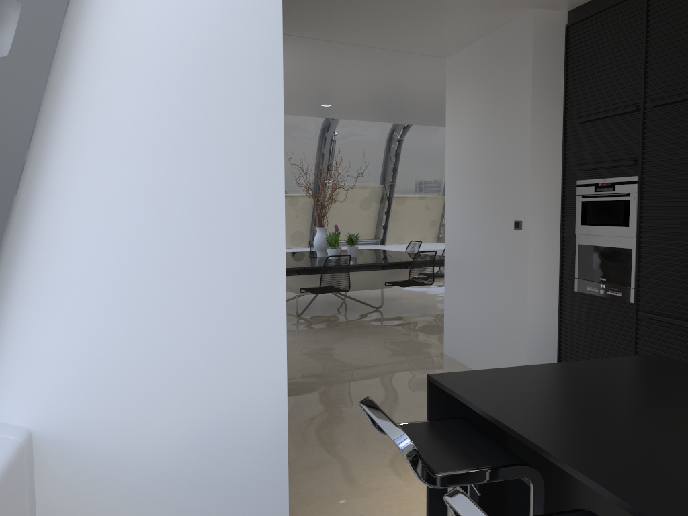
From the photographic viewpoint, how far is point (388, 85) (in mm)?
7010

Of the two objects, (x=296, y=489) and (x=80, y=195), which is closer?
(x=80, y=195)

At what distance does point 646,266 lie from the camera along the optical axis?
3738mm

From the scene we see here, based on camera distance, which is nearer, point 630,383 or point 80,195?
point 630,383

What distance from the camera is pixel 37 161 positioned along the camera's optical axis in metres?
2.19

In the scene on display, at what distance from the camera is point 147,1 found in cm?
224

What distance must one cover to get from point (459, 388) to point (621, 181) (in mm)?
2553

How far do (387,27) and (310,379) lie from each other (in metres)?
2.97

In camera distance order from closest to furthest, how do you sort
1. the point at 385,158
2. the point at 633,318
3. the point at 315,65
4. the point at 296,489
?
the point at 296,489
the point at 633,318
the point at 315,65
the point at 385,158

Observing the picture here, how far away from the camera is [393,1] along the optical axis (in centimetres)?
416

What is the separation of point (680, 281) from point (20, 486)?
347cm

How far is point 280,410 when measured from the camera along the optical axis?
2.49 meters

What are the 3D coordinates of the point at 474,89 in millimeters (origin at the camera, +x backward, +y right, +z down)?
(-5241, 1143, -1486)

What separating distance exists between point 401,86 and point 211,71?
16.6 feet

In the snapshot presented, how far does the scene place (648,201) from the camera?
3701mm

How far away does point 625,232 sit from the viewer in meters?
3.88

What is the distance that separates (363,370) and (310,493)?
2361 mm

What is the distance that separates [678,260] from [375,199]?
334 inches

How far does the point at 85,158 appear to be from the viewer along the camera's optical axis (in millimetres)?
2230

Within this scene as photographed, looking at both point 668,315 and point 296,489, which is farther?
point 668,315

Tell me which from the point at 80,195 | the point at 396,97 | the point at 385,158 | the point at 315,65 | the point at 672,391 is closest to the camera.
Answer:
the point at 672,391

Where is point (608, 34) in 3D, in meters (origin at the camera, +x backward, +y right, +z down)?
(-3.99, 1.77, -1.50)

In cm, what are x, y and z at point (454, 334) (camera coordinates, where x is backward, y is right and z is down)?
(-576, 107, 74)
